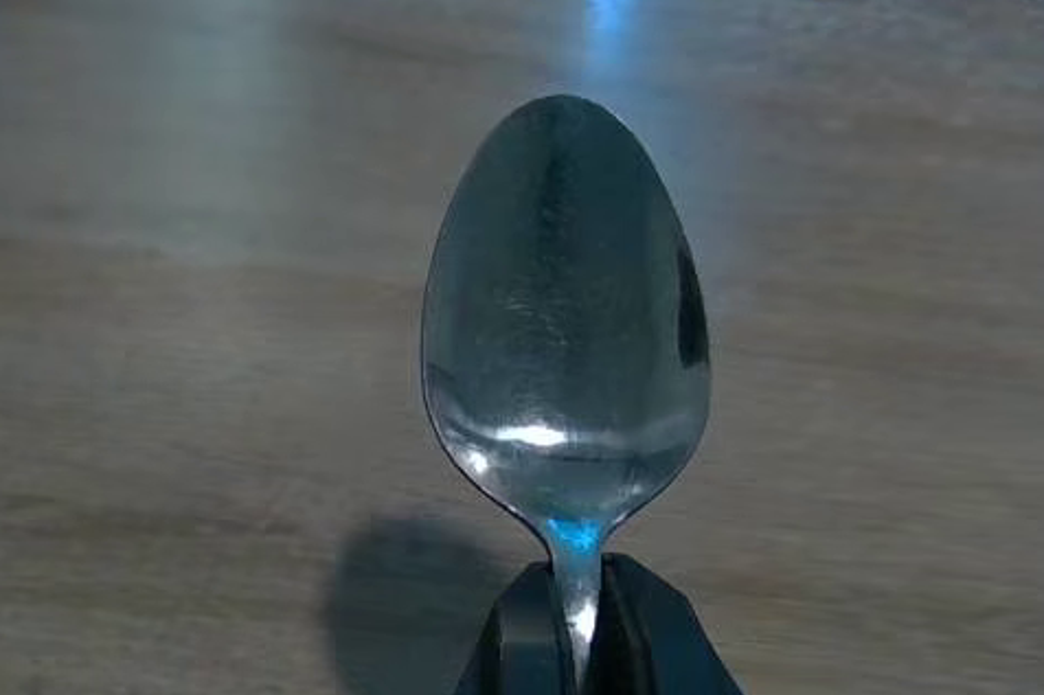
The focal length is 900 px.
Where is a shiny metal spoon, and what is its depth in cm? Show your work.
Pixel: (566, 351)
Opposite edges: (424, 390), (707, 390)
Span in pixels = 707 - 424 = 283 px
Physical span ≈ 3.7 cm
Depth = focal length · physical span / span in pixels = 900 · 3.7 / 283 = 11.8 cm
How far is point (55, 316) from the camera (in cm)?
19.5
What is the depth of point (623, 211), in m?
0.121
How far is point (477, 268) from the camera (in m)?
0.121
